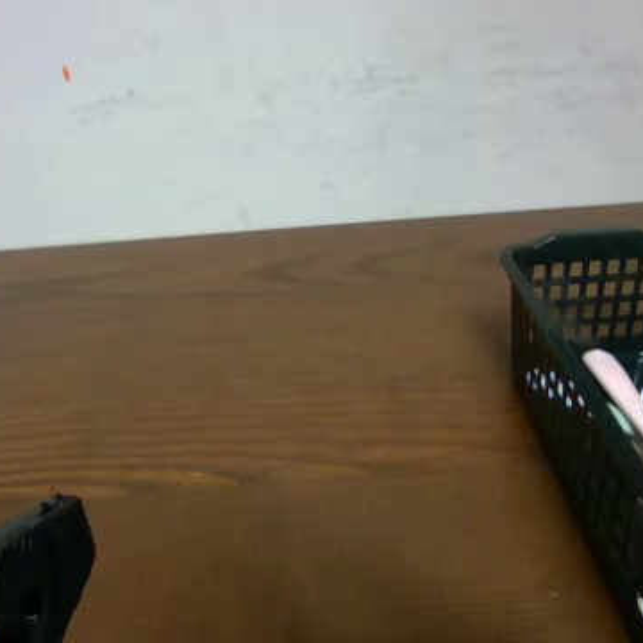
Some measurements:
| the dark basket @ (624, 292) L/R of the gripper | Right. |
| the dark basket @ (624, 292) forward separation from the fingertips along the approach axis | 28.0cm. |
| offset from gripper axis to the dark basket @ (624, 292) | 17.8cm to the right / 7.7cm down. |
